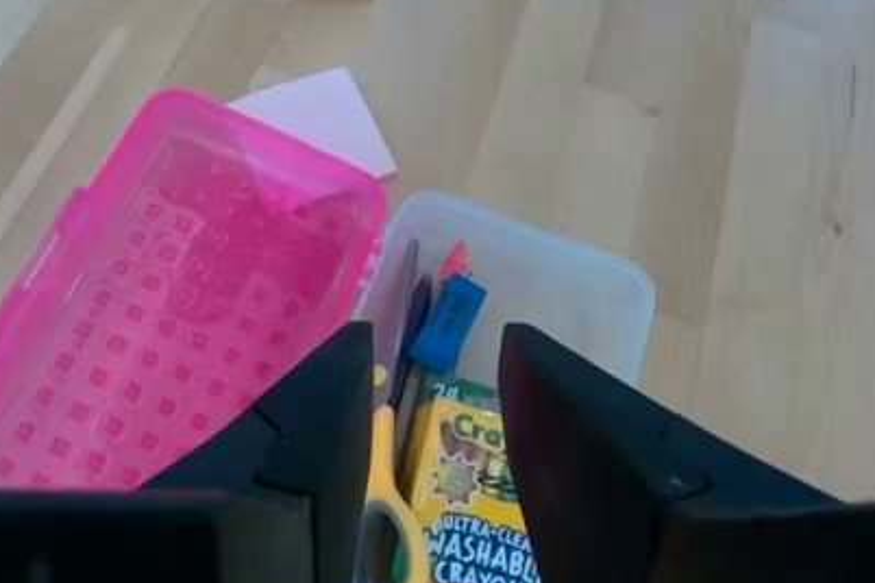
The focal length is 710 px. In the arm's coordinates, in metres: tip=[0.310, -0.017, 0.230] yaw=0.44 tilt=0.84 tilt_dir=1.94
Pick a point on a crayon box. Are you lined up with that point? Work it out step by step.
Crayon box: pixel (477, 514)
Spot straight below the gripper: (359, 521)
Gap right in the picture: about 0.046 m
Gap up in the picture: about -0.002 m
Picture right, in the arm's axes = (cos(yaw), sin(yaw)) = (cos(0.44), sin(0.44)) = (0.905, 0.426)
Picture up, in the arm's axes = (-sin(yaw), cos(yaw)) = (-0.426, 0.905)
Move = gap right * picture right + gap up * picture up = 0.046 * (0.905, 0.426) + (-0.002) * (-0.426, 0.905) = (0.042, 0.018) m
Goal = tip + move = (0.310, -0.017) + (0.042, 0.018) = (0.352, 0.001) m
Distance to move = sqrt(0.042^2 + 0.018^2) = 0.046 m
Lined up (within 0.02 m)? 0.046 >= 0.02, so no
